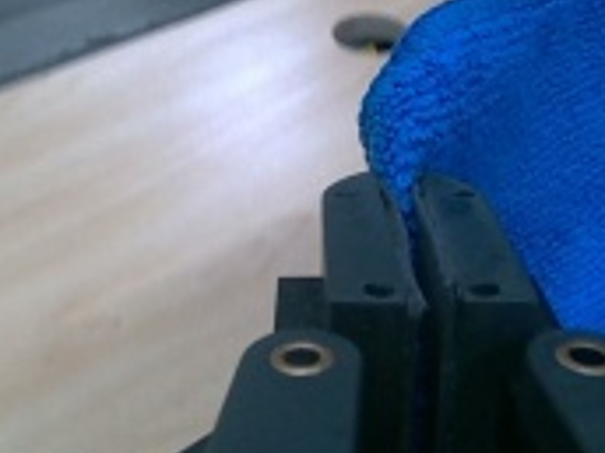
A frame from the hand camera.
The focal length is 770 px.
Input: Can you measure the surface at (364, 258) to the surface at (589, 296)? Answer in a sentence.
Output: The actual distance between the surface at (364, 258) and the surface at (589, 296) is close to 7.5 centimeters.
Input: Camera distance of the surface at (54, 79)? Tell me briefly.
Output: The surface at (54, 79) is at a depth of 43.9 centimeters.
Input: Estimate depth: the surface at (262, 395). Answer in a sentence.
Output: Along the camera's viewing axis, the surface at (262, 395) is 6.5 centimeters out.
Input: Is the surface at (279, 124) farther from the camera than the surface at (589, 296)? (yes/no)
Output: Yes
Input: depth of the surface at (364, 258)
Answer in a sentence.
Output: In this image, the depth of the surface at (364, 258) is roughly 8.6 centimeters.
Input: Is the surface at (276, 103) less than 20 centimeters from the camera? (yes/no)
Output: No
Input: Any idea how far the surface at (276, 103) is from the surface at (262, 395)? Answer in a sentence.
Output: Measured in 3D, the distance from the surface at (276, 103) to the surface at (262, 395) is 36.6 centimeters.
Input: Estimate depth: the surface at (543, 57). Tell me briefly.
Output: The surface at (543, 57) sits 13.9 centimeters from the camera.
